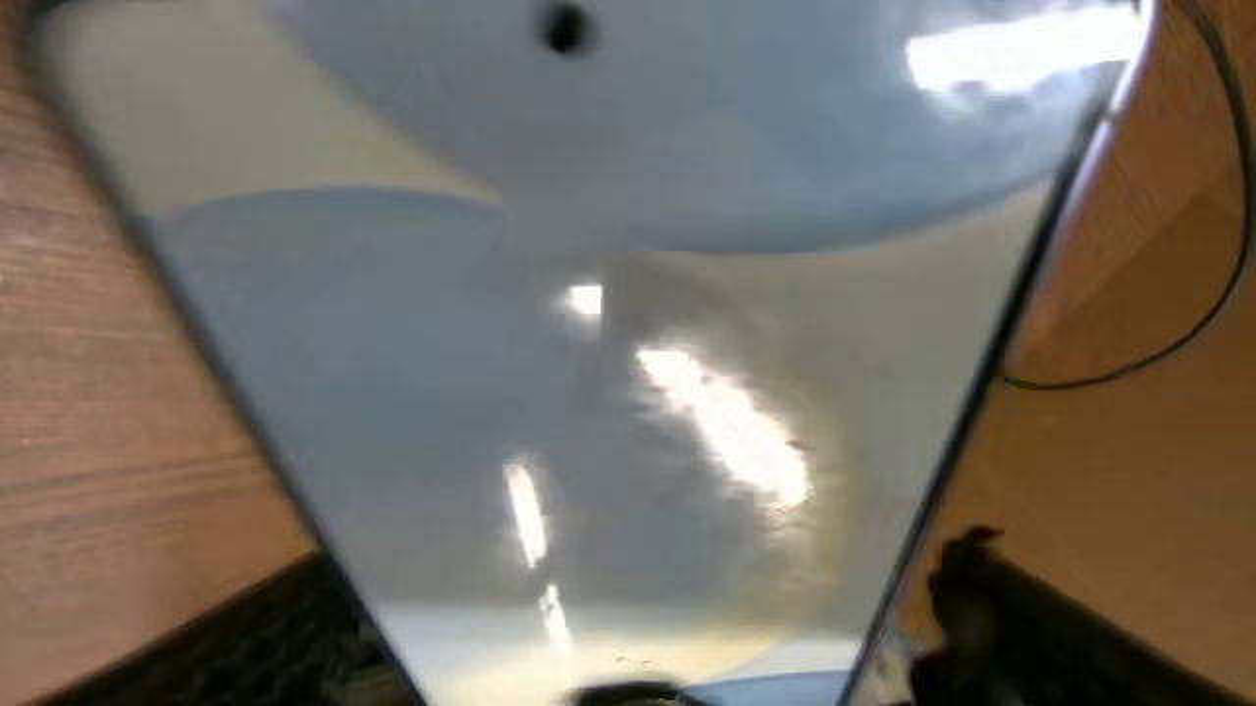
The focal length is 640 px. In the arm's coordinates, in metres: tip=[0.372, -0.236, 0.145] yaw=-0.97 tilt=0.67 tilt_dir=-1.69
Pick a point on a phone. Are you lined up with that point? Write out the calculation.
Phone: pixel (599, 252)
Going straight down, the gripper lands at: (623, 579)
Gap right in the picture ≈ 0.001 m
Gap up in the picture ≈ 0.060 m
Picture right, in the arm's axes = (cos(yaw), sin(yaw)) = (cos(-0.97), sin(-0.97)) = (0.565, -0.825)
Picture up, in the arm's axes = (-sin(yaw), cos(yaw)) = (0.825, 0.565)
Move = gap right × picture right + gap up × picture up = 0.001 × (0.565, -0.825) + 0.060 × (0.825, 0.565) = (0.050, 0.033) m
Target = tip + move = (0.372, -0.236) + (0.050, 0.033) = (0.422, -0.203) m
Length of the move = √(0.050² + 0.033²) = 0.060 m
Lined up (within 0.02 m)? 0.060 ≥ 0.02, so no
